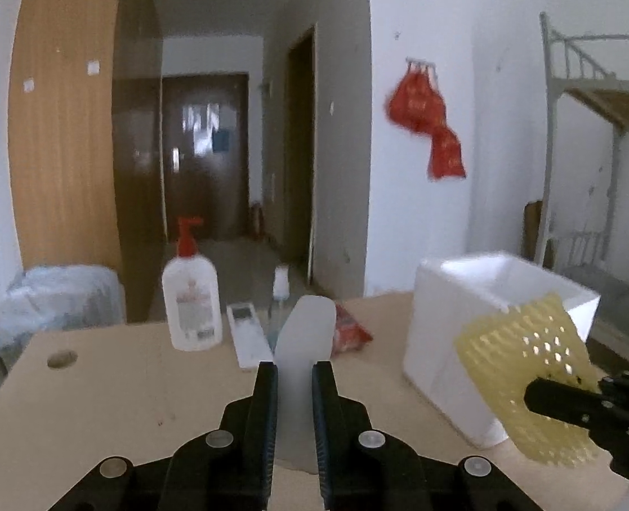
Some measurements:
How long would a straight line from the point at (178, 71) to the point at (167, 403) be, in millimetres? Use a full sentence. The actual distance between the point at (178, 71) and the point at (167, 403) is close to 4094 millimetres.
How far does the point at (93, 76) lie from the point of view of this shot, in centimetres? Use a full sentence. From where the picture was taken, the point at (93, 76) is about 123.0 centimetres away.
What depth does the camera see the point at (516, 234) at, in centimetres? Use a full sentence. In camera coordinates, the point at (516, 234) has a depth of 224.4 centimetres.
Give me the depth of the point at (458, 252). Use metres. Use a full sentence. In camera coordinates, the point at (458, 252) has a depth of 2.089 metres.
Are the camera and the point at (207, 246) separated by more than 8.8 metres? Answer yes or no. No
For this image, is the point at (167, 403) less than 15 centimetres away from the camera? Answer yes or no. No
